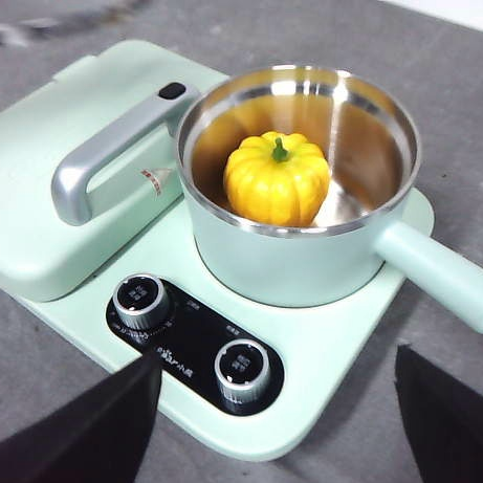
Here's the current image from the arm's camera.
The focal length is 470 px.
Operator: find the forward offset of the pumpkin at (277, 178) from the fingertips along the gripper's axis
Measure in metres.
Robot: Roughly 0.225m.
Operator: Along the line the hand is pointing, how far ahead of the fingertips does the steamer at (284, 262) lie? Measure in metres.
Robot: Something like 0.158m.
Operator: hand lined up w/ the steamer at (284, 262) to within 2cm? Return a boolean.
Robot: False
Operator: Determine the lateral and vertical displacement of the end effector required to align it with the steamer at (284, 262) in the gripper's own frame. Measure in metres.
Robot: You'd move 0.004m to the right and 0.038m down.
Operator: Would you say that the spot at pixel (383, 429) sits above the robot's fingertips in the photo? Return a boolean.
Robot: False.
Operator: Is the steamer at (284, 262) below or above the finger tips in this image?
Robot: The steamer at (284, 262) appears above the finger tips in the image.
